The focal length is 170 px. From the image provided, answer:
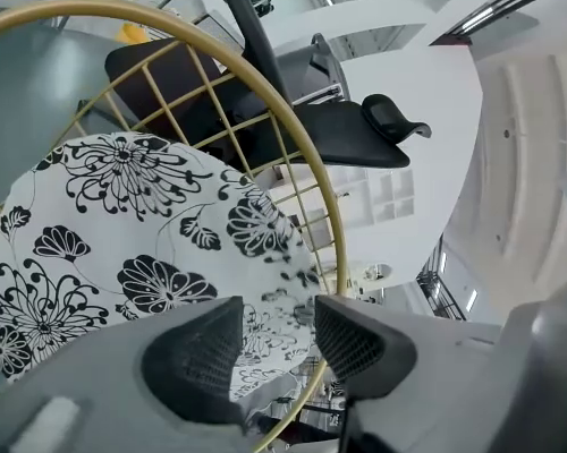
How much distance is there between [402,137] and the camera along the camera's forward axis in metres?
0.416

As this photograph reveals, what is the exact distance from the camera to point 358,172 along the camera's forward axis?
2.112 m

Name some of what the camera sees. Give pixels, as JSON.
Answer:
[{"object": "cushion", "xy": [126, 234]}]

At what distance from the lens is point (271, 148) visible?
46.5 cm

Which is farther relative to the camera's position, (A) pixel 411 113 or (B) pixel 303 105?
(A) pixel 411 113

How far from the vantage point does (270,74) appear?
0.192 metres

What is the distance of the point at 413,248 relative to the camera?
2.586 metres

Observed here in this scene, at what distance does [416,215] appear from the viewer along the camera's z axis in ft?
7.431

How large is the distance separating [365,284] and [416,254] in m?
1.091

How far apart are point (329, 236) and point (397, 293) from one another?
4204 millimetres

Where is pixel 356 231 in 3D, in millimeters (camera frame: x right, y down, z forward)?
(1104, 84, 2494)

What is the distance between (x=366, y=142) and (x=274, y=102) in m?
0.472

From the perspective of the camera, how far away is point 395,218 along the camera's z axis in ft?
7.577

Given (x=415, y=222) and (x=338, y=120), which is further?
(x=415, y=222)

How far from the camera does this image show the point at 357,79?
1658 millimetres

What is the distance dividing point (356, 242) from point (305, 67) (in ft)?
7.892

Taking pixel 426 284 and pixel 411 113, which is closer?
pixel 411 113

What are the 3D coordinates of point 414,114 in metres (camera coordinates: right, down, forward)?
(1.759, -1.445, 1.699)
